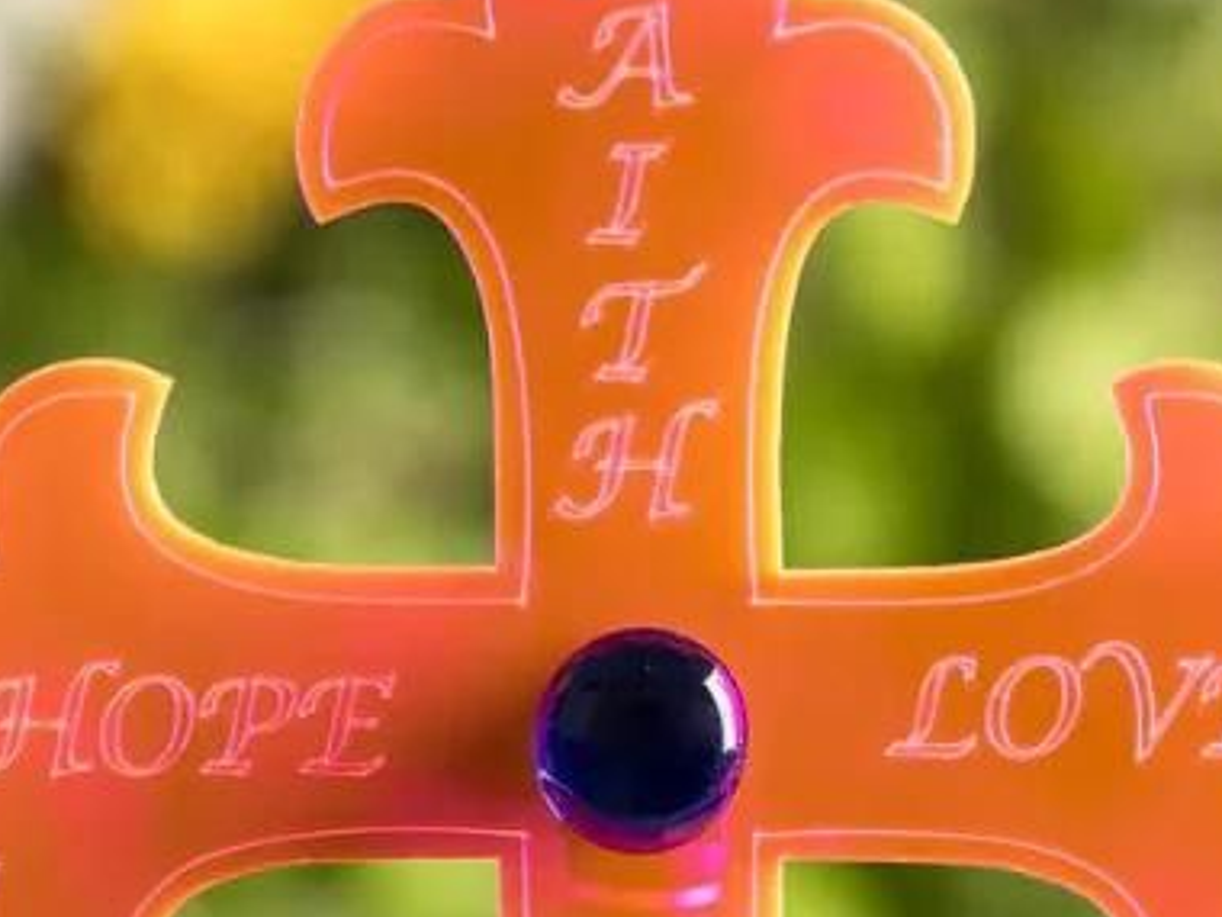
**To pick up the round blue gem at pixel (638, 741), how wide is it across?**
Side to side, the width of the round blue gem at pixel (638, 741) is about 1.8 centimetres.

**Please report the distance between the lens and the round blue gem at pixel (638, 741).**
In camera coordinates, the round blue gem at pixel (638, 741) has a depth of 37.7 centimetres.

